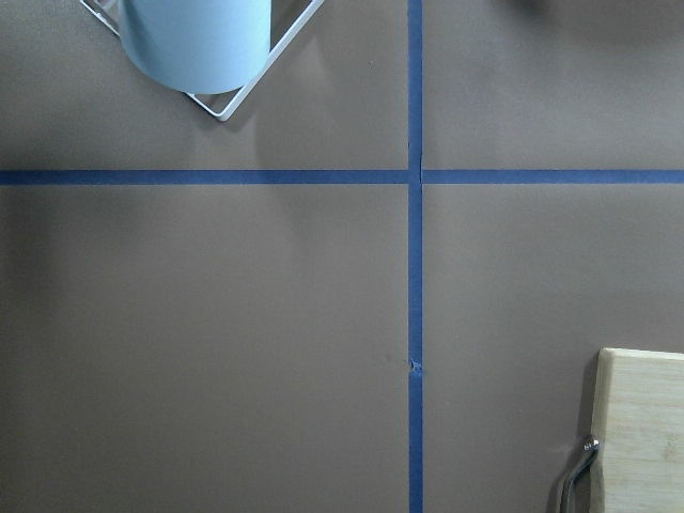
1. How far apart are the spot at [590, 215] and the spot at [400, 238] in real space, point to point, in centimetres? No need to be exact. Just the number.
14
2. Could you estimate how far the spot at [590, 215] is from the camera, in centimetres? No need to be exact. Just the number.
35
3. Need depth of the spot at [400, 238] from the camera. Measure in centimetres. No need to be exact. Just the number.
35
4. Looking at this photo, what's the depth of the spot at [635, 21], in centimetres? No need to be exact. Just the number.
35
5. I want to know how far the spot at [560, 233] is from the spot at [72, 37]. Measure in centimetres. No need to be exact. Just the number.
36
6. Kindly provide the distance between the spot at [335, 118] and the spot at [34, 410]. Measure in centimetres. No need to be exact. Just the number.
29
